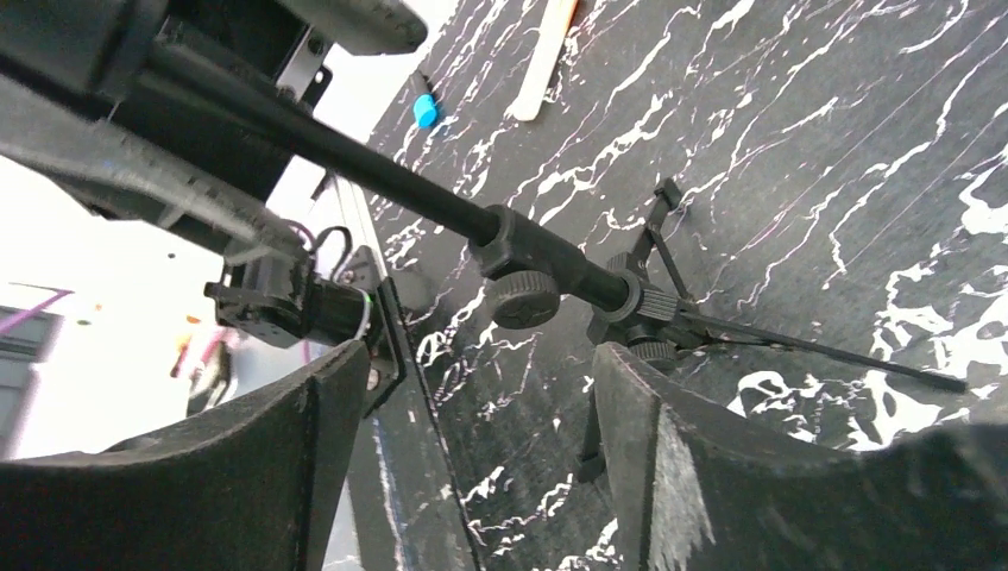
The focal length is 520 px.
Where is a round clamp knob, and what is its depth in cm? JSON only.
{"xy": [523, 300], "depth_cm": 15.2}
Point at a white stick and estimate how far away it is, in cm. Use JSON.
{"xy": [554, 26], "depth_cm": 43.3}
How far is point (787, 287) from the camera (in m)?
0.24
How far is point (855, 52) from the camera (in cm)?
25.6
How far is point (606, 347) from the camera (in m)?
0.14
